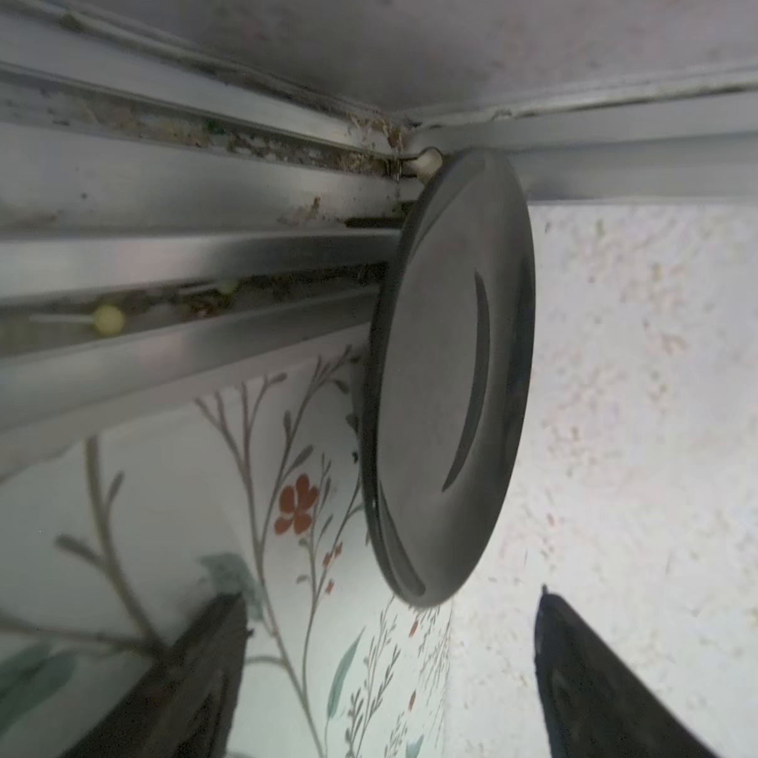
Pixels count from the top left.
- If you want to line up with the black plate located at (x=471, y=409), is it a left or a right move?
- right
- How far forward, along the gripper's axis, is the black plate located at (x=471, y=409) from the tips of the jaws, in cm?
- around 8.9 cm
